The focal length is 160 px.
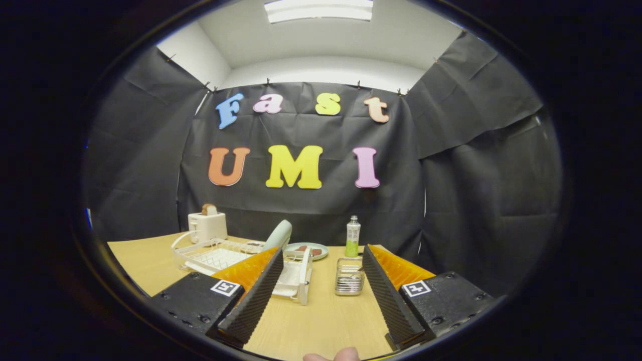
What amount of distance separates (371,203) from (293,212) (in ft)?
1.59

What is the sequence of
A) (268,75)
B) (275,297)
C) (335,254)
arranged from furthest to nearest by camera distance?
1. (268,75)
2. (335,254)
3. (275,297)

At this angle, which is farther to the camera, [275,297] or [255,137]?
[255,137]

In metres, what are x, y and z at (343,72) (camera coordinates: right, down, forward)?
(0.180, -1.306, 1.254)

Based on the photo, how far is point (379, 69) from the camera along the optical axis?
1.29 metres

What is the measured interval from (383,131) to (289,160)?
0.71 meters

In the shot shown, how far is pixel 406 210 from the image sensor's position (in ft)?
3.16

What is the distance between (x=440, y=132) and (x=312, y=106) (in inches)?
36.20

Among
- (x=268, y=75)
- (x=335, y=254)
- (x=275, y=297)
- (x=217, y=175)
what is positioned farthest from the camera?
(x=268, y=75)

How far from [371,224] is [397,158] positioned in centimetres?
54.9

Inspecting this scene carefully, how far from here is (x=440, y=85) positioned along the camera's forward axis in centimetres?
65.1

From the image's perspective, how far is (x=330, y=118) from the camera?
1.07m

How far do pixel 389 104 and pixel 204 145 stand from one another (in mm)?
1525

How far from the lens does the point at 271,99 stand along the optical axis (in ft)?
3.46

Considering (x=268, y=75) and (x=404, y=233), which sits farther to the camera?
(x=268, y=75)

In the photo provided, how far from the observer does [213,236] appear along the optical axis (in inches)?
23.46

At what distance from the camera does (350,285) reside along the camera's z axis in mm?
318

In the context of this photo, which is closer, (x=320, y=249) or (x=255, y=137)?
(x=320, y=249)

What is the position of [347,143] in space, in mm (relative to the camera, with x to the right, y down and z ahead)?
(148, -313, 1046)

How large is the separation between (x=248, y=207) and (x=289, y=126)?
681 millimetres

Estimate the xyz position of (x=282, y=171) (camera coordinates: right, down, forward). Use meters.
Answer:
(-0.272, -0.095, 0.984)

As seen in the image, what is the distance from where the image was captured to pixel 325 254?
617mm

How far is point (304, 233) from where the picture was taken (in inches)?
36.49
